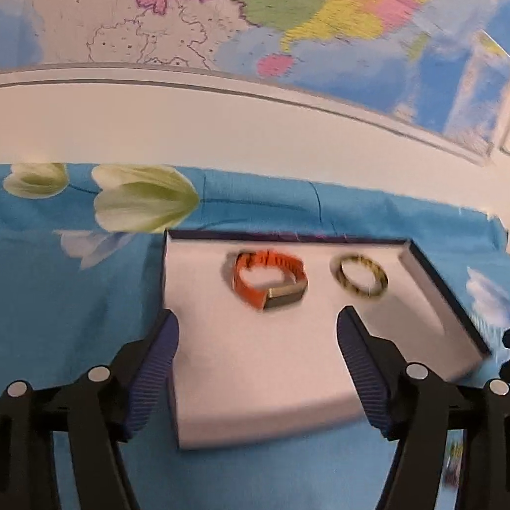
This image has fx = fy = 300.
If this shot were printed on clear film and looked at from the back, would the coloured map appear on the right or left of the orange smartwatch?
Left.
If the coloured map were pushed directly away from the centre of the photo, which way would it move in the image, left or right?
Right.
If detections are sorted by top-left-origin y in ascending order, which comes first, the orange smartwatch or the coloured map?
The coloured map.
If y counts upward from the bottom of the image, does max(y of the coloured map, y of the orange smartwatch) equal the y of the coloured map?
Yes.
